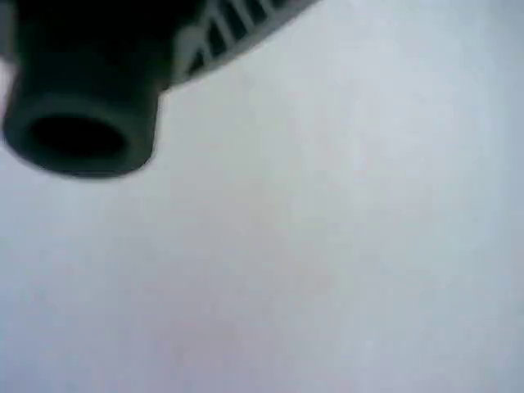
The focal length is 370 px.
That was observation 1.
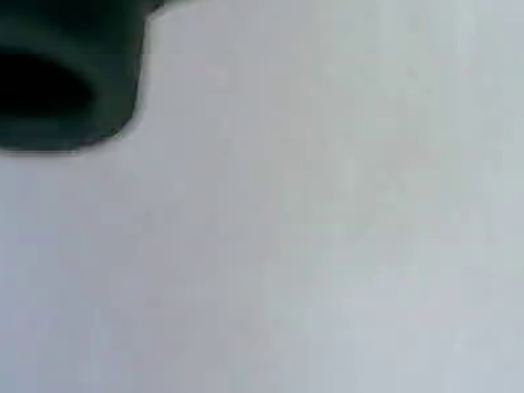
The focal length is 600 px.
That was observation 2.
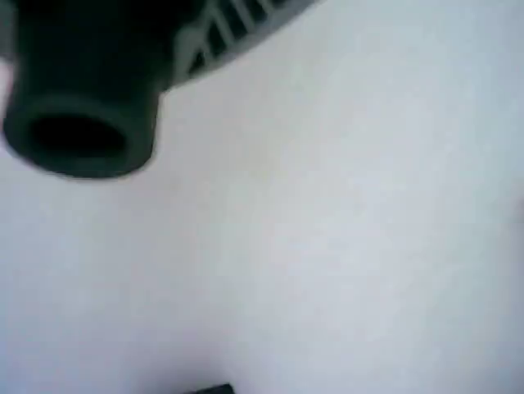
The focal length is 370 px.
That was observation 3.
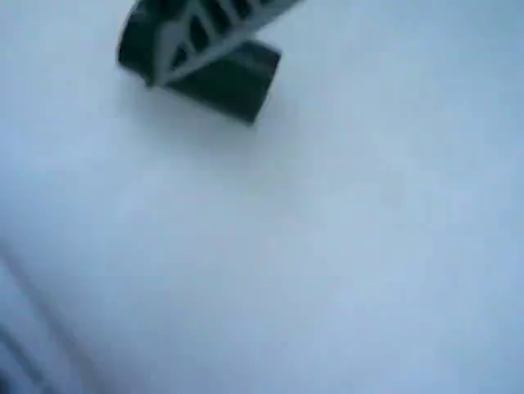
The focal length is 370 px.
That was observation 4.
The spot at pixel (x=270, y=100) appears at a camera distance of two hundred nine millimetres.
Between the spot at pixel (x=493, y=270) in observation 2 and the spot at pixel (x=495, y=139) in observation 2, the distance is forty-five millimetres.
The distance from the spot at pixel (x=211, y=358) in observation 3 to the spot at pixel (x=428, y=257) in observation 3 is one hundred fifty-nine millimetres.
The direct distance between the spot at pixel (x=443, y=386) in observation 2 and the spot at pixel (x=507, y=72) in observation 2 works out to one hundred ten millimetres.
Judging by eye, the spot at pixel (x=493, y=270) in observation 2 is two hundred millimetres from the camera.
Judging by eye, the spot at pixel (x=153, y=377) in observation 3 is two hundred fifty-six millimetres from the camera.
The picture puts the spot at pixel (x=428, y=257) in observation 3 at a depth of two hundred forty-five millimetres.
